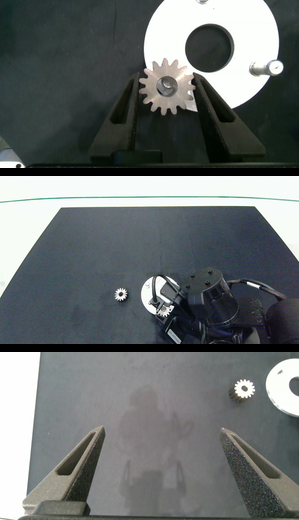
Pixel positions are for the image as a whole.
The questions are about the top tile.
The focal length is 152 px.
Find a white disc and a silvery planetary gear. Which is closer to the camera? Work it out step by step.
White disc: at (253, 28), depth ≈ 15.5 cm
Silvery planetary gear: at (167, 87), depth ≈ 11.4 cm
Depths: 11.4 < 15.5
Answer: silvery planetary gear
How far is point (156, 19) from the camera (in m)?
0.163
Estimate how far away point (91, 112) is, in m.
0.183
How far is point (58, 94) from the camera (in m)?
0.185
